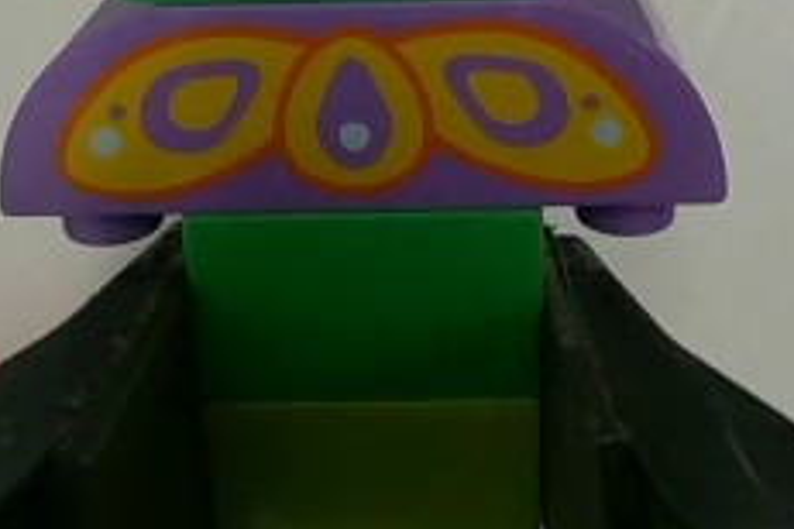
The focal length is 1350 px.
Query: how long the green brick @ x=317, y=307 is? (Unit: cm) Just the number.
Result: 3.1
Query: What's the camera depth reading for the green brick @ x=317, y=307? (Unit: cm) Just the number.
Result: 11.9
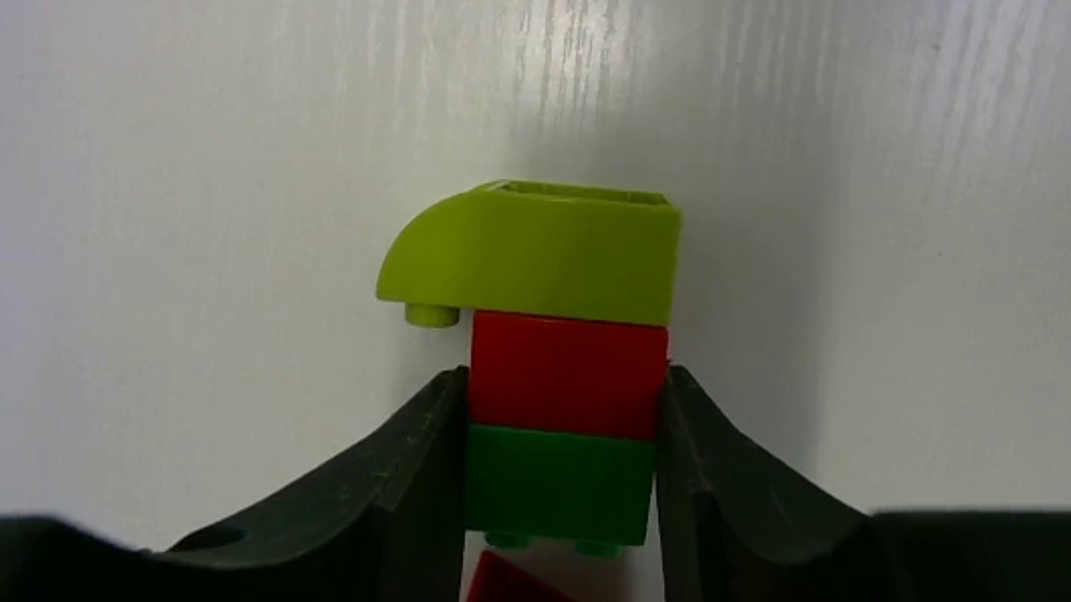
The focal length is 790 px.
Query: What's the camera depth reading for the green brick @ x=536, y=484? (Unit: cm) Just the number.
Result: 13.1
